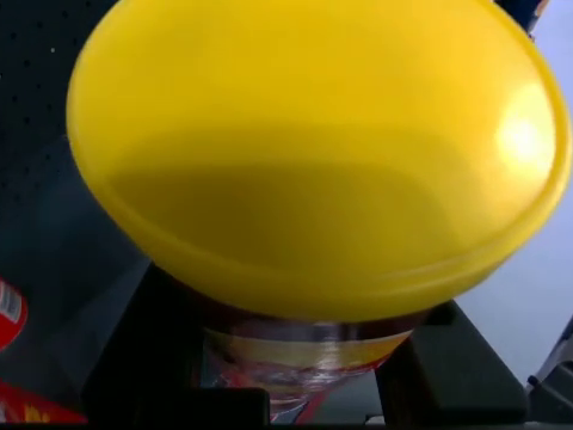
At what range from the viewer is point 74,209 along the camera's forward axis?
16.15 inches

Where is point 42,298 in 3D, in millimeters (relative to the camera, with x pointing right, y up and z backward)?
(-230, -78, -349)

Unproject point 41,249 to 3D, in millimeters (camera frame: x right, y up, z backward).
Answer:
(-251, -35, -378)

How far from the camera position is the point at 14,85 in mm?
342

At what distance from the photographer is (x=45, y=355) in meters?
0.318

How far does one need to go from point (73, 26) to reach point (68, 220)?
0.194 metres

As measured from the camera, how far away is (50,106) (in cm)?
38.1

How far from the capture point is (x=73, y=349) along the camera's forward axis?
32.3 cm

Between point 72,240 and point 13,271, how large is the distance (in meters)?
0.061

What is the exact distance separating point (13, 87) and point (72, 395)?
28.0 cm

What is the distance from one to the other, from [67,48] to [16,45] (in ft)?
0.160

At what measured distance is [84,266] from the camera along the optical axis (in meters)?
0.372

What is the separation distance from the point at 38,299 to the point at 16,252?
0.063 meters

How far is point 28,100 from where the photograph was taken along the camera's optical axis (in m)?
0.358

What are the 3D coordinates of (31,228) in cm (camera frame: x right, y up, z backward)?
(-26.9, -1.4, -39.0)

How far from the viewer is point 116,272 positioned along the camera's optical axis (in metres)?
0.369

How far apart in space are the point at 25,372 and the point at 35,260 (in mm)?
111

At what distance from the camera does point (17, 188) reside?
0.388 metres
